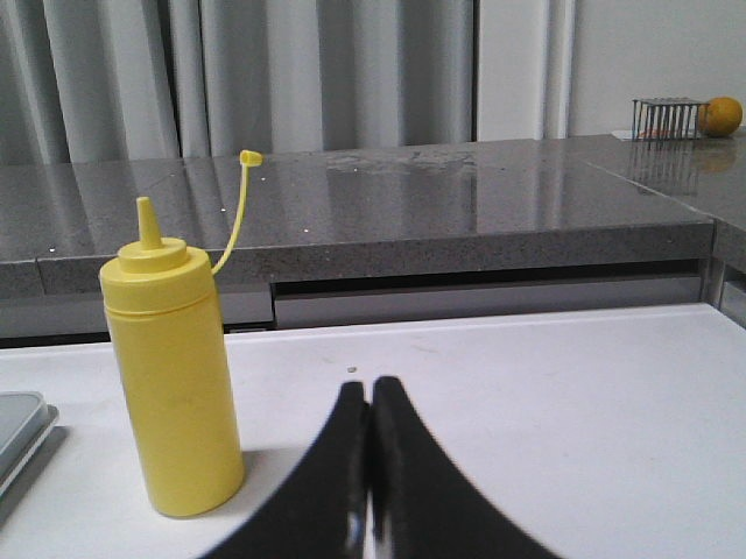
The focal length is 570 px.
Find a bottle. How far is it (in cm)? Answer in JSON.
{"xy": [164, 320], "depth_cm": 31.9}
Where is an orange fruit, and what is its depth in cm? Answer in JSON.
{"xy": [720, 117], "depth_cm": 101.1}
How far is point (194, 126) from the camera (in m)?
1.142
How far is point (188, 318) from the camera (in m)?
0.327
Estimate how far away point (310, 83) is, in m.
1.138
